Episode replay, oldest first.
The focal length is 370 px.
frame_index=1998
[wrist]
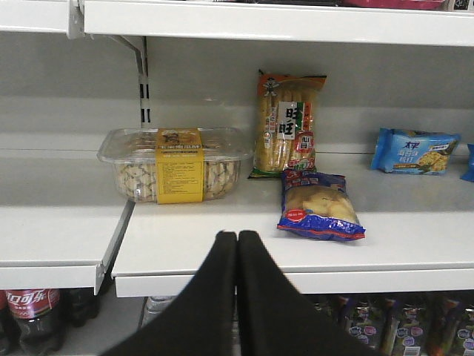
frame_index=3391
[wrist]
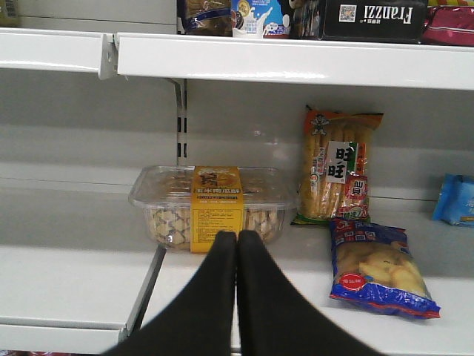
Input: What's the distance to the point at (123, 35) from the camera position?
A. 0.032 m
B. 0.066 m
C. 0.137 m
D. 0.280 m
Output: D
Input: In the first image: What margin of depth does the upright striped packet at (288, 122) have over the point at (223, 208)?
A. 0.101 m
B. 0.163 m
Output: A
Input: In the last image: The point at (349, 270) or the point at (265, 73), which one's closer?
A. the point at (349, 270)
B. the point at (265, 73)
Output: B
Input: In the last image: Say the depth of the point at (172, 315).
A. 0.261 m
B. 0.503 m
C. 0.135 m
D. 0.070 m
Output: D
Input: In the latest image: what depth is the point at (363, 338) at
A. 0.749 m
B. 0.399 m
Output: B
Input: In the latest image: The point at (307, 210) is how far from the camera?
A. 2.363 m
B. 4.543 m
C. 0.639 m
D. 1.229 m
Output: C
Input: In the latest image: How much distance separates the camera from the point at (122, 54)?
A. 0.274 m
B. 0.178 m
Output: A
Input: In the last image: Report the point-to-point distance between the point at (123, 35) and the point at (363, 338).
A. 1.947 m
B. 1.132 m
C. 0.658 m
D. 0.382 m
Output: D
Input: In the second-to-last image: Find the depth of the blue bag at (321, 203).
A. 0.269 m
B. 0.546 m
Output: B
